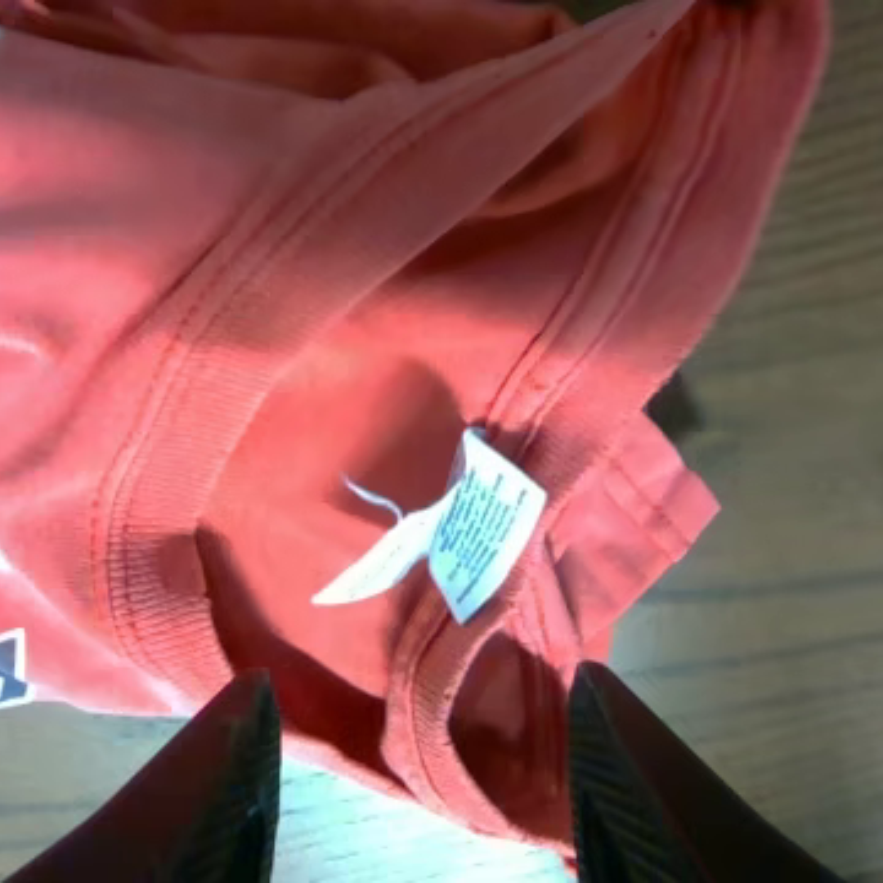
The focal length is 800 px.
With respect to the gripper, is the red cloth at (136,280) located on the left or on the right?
Compared with the jaws, the red cloth at (136,280) is off to the left.
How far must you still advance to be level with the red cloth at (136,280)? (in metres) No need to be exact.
Looking down the gripper's axis, the fingertips are behind the red cloth at (136,280) by 0.04 metres.
